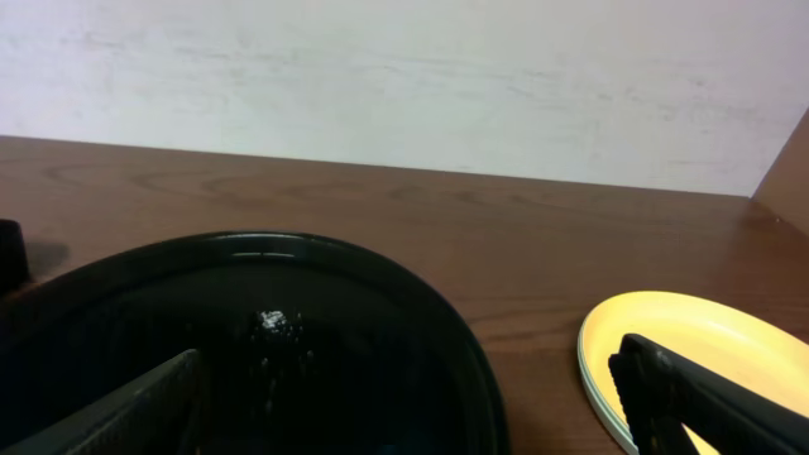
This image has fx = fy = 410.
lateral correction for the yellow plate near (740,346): Right.
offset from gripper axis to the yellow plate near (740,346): 27.9 centimetres right / 15.9 centimetres down.
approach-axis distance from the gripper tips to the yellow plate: 19.4 centimetres.
